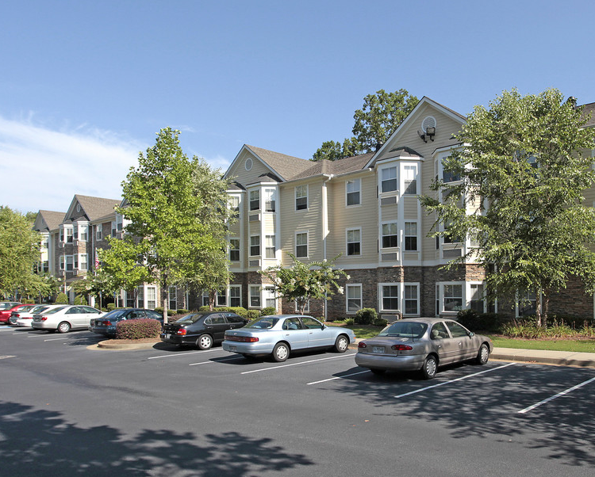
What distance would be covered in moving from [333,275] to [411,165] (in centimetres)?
842

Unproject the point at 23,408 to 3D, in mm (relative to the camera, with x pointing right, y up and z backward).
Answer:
(-5383, -3344, -10184)

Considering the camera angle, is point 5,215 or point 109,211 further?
point 109,211

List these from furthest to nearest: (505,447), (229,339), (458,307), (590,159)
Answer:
(458,307) → (590,159) → (229,339) → (505,447)

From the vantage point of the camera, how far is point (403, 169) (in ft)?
92.0

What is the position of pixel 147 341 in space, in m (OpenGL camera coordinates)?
(-6.27, -4.34, -21.53)

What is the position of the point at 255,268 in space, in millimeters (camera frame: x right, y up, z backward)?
(-3008, -2113, -36215)

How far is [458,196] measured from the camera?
2281 cm

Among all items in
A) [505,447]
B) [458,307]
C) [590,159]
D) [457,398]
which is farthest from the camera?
[458,307]

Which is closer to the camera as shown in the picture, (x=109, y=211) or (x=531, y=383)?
(x=531, y=383)

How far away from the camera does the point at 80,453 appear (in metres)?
7.16

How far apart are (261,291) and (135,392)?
2400cm

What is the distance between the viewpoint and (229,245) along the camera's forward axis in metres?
35.9

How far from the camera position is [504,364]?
576 inches

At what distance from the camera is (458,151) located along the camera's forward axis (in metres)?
22.7

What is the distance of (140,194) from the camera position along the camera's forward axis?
22.7 metres

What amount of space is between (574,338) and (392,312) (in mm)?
10062

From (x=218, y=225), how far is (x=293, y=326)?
62.0 feet

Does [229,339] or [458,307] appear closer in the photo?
[229,339]

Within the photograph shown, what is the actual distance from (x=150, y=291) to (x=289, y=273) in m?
26.6

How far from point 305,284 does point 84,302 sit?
35273mm

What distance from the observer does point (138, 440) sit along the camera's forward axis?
7.71 meters

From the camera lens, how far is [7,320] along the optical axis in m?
37.7
